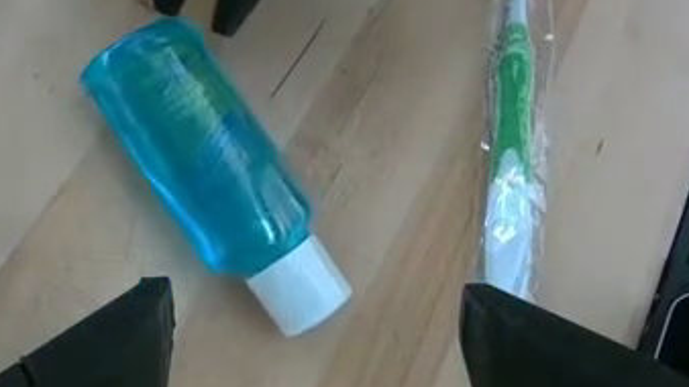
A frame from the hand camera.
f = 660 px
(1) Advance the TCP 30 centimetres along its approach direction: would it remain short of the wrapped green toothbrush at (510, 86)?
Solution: no
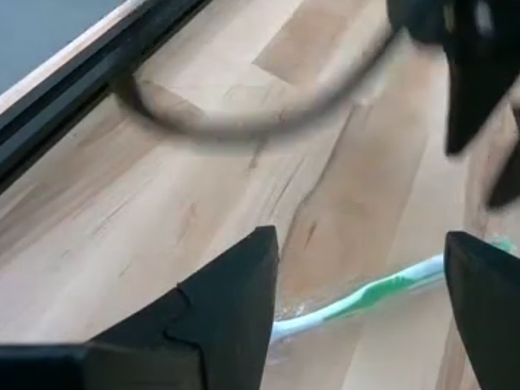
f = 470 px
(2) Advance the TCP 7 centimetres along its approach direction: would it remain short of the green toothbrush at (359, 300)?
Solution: yes
